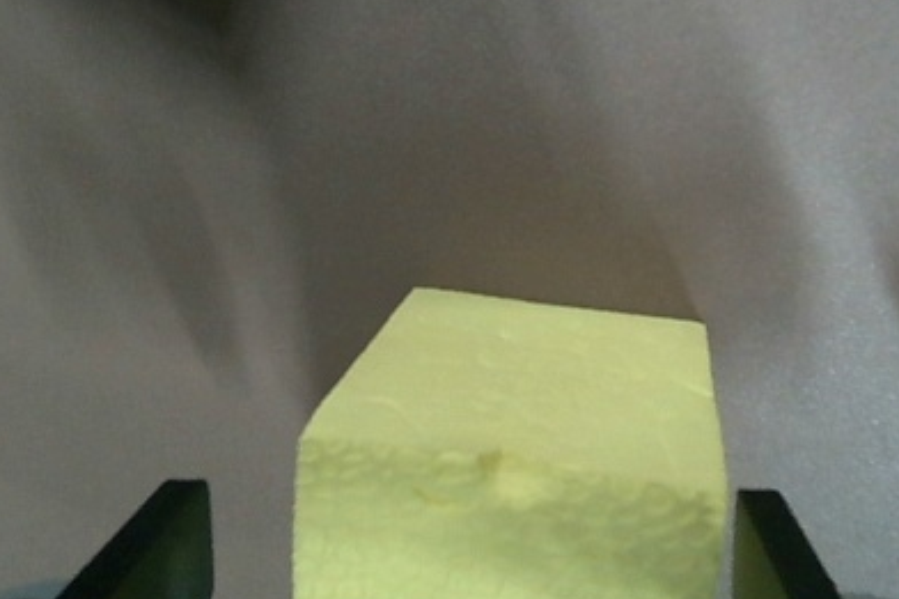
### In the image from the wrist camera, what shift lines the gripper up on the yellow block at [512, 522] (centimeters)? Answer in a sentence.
To point right at the yellow block at [512, 522], I need to shift 0.8 centimeters to the right and 2.3 centimeters up.

